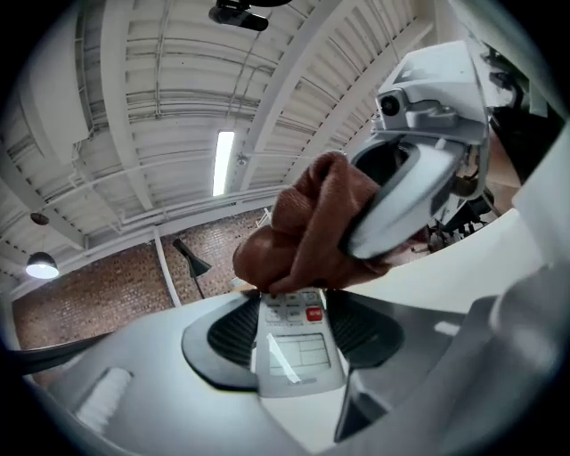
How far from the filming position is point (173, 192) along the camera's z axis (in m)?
2.15

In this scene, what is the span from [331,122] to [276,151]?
1403mm

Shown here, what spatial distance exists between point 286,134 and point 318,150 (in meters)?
0.97

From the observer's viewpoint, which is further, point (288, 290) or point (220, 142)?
point (220, 142)

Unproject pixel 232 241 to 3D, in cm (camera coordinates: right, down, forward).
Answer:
(-120.5, 36.6, 277.6)

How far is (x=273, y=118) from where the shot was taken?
5.523 ft

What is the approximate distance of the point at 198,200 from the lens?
2.29 metres

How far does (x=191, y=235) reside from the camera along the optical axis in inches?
94.96

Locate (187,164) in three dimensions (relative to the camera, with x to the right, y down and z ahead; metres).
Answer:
(-1.705, -1.034, 1.870)

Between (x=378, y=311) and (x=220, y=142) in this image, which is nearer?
(x=378, y=311)

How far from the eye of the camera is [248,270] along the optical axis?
103 mm

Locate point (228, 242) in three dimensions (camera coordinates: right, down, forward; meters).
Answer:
(-1.266, 0.380, 2.725)

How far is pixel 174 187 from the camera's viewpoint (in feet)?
6.78

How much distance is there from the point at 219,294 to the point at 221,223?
1.48 metres

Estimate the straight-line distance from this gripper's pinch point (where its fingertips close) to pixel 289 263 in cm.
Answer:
3.0

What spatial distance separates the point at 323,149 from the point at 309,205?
4.27 meters

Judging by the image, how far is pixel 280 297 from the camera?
2.80 inches

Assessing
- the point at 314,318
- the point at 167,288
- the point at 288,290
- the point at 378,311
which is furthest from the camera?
the point at 167,288

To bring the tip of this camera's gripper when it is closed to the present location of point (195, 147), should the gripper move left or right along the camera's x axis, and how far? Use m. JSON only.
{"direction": "left", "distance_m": 1.452}

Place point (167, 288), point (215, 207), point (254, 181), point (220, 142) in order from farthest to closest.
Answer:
point (254, 181)
point (215, 207)
point (167, 288)
point (220, 142)

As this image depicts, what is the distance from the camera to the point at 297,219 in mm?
90

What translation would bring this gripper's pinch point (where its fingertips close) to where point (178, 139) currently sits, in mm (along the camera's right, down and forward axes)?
(-1562, -1274, 1302)

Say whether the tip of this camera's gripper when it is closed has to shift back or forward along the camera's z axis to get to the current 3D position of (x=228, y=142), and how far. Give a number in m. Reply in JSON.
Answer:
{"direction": "forward", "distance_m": 1.274}

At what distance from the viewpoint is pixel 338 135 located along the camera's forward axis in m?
3.28

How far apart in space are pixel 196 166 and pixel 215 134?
0.69m

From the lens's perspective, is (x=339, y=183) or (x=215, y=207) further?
(x=215, y=207)

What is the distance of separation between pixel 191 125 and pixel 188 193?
4.938 ft
